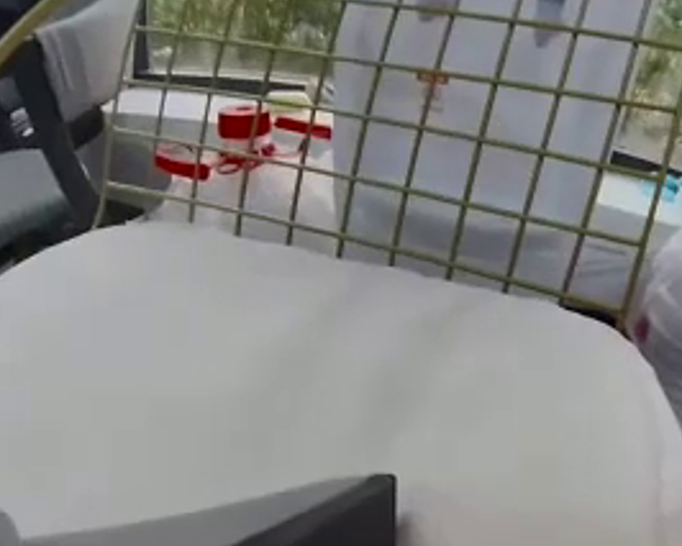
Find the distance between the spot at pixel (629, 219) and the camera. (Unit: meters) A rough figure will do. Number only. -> 0.61
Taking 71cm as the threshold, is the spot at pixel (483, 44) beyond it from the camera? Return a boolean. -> False
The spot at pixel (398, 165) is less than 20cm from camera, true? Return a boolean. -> False
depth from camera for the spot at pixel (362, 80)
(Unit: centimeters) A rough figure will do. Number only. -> 38
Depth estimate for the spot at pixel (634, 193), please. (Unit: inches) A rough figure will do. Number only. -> 27
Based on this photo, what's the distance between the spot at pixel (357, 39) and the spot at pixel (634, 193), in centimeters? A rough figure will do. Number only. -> 71
